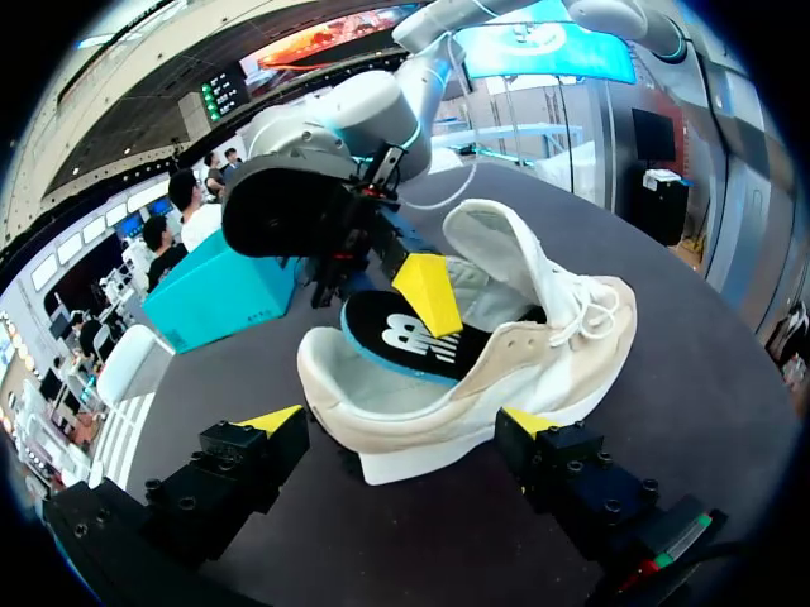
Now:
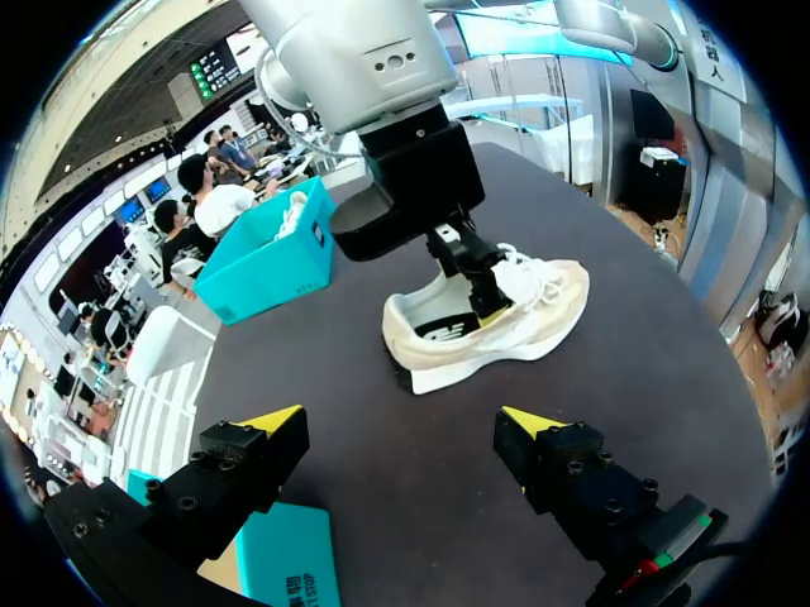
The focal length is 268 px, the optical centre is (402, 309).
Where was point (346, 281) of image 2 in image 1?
[302, 311]
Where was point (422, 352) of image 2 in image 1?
[370, 430]
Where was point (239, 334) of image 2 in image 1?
[188, 365]
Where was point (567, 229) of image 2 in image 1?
[588, 244]
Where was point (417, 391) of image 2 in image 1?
[370, 481]
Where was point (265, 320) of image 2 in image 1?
[213, 352]
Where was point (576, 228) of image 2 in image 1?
[598, 242]
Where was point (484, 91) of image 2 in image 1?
[483, 123]
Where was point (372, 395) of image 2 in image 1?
[310, 472]
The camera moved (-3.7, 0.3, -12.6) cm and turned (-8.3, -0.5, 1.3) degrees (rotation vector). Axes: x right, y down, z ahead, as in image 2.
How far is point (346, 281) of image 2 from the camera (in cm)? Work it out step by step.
Match in image 1: (302, 311)
Lens distortion: small
With the camera's turn undone = (302, 311) rotated by (8.3, 0.5, -1.3) degrees = (303, 274)
Parallax in x = 303 - 346 = -43 px
Pixels from centre = 303 - 402 = -99 px
Depth = (focal length * move right - pixels from centre * move ahead) / parallax = (268 * (-3.7) - (-99) * (-12.6)) / (-43) = (-991.6 - 1247.4) / (-43) = -2239 / (-43) = 52.1 cm
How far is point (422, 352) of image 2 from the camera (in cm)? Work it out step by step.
Match in image 1: (370, 430)
Lens distortion: too large to triangulate
Depth by eye ~ 27.2 cm
